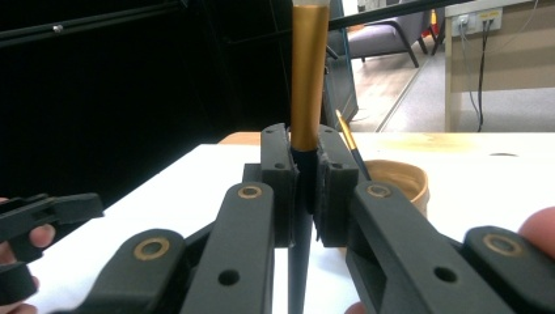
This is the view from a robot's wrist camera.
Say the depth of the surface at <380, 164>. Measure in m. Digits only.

0.268

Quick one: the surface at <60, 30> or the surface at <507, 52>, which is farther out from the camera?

surface at <507, 52>

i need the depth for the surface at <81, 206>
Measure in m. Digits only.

0.265

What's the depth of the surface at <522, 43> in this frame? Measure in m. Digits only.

1.159

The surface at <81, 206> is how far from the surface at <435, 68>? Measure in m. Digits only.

3.231

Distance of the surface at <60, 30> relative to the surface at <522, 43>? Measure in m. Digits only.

1.760

